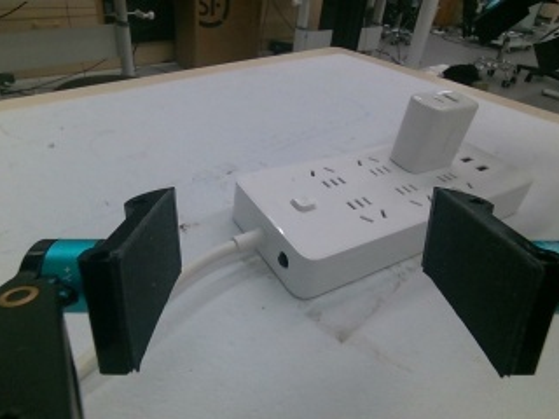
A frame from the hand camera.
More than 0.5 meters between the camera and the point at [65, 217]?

no

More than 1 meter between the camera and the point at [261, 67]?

no

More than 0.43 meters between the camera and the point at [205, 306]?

no

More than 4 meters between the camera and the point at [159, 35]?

no

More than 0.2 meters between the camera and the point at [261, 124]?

yes

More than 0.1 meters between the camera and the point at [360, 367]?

yes

